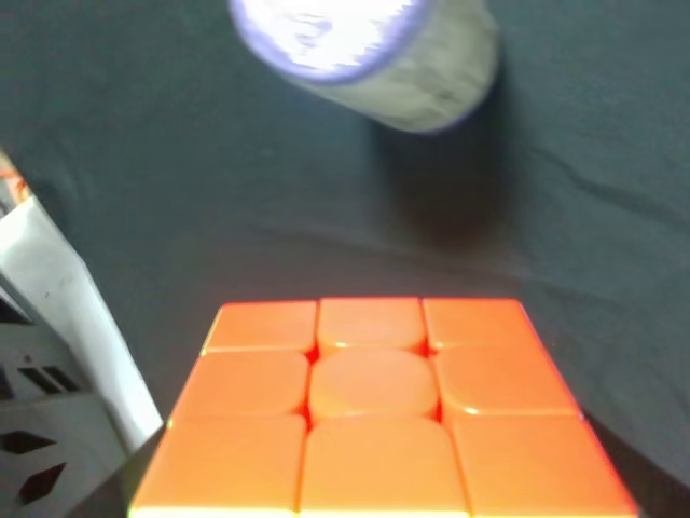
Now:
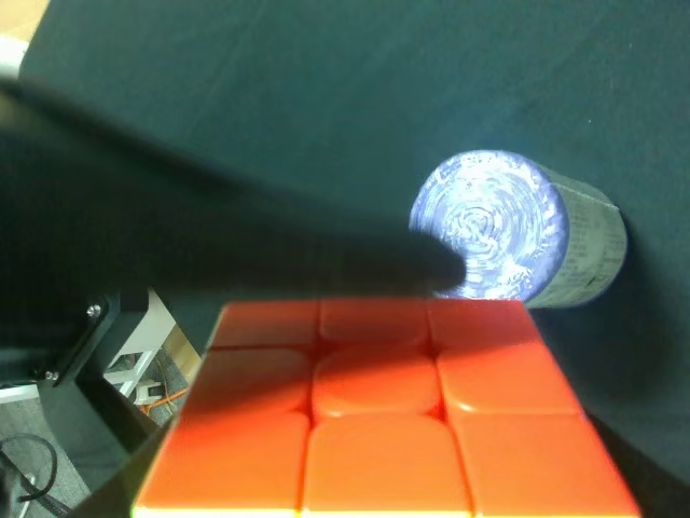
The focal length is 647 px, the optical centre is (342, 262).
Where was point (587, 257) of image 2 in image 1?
[447, 52]
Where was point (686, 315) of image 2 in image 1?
[527, 168]
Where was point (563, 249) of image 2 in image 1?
[423, 18]
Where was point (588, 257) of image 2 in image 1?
[448, 53]
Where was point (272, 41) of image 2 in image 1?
out of view
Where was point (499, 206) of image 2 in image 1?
out of view
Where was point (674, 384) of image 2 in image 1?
[492, 238]
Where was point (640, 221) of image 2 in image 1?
[516, 53]
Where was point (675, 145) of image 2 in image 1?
out of view
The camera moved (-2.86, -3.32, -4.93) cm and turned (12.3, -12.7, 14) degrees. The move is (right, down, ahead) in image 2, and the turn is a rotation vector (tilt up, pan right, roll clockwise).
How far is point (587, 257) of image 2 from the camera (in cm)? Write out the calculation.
Same point in image 1: (447, 52)
Lens distortion: small
Corrected for the turn = (447, 52) rotated by (-12.3, 12.7, -14) degrees = (553, 153)
Shift in y = 153 - 257 = -104 px
Pixels from centre = 153 - 262 = -109 px
Depth = (focal length * move down - pixels from centre * move ahead) / shift = (647 * (-3.32) - (-109) * (-4.93)) / (-104) = (-2148.04 - 537.37) / (-104) = -2685.41 / (-104) = 25.8 cm
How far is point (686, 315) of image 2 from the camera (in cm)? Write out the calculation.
Same point in image 1: (527, 168)
Lens distortion: small
Corrected for the turn = (527, 168) rotated by (-12.3, 12.7, -14) degrees = (676, 241)
Shift in y = 241 - 315 = -74 px
Pixels from centre = 241 - 262 = -21 px
Depth = (focal length * move down - pixels from centre * move ahead) / shift = (647 * (-3.32) - (-21) * (-4.93)) / (-74) = (-2148.04 - 103.53) / (-74) = -2251.57 / (-74) = 30.4 cm
